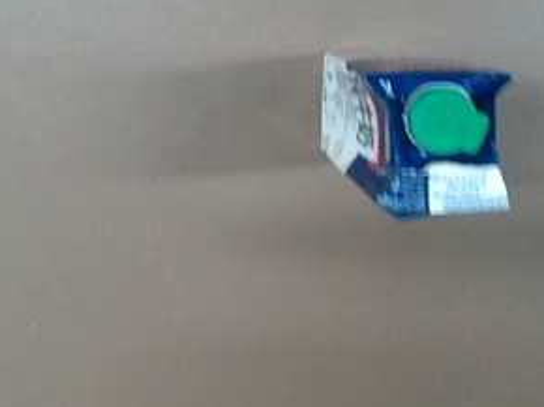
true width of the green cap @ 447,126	0.038 m
